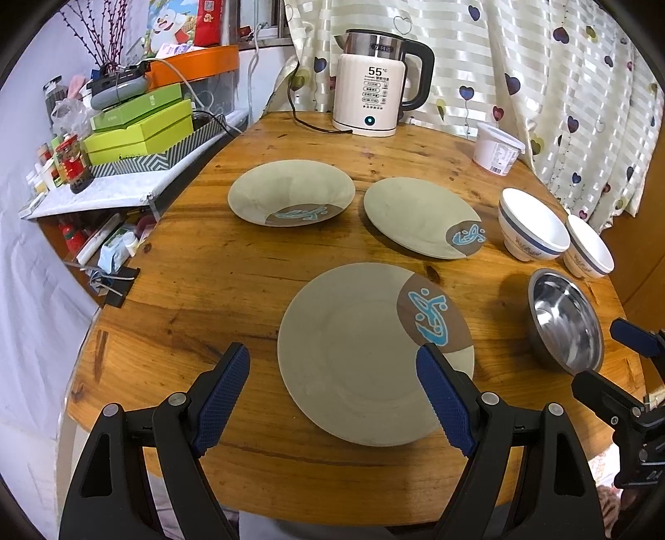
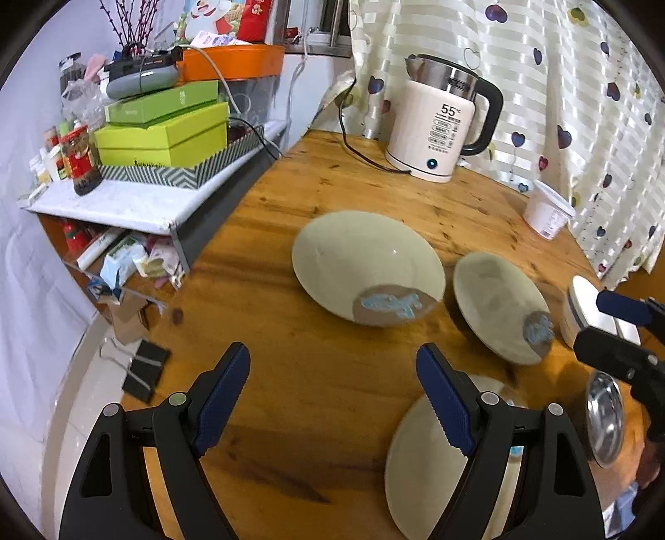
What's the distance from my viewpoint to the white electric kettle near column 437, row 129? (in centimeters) about 35.9 centimeters
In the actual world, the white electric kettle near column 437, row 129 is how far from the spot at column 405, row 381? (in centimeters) about 40.0 centimeters
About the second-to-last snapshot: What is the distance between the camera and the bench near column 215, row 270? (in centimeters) about 22.7 centimeters
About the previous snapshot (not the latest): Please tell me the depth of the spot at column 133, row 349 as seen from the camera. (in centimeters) about 16.8 centimeters
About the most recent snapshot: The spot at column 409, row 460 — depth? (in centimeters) about 13.4 centimeters
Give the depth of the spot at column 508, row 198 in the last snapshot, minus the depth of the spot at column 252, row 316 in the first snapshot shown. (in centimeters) 28.1 centimeters
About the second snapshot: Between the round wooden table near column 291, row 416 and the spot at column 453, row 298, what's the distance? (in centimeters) about 19.3 centimeters
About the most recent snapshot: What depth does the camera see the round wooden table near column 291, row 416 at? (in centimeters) about 15.7 centimeters
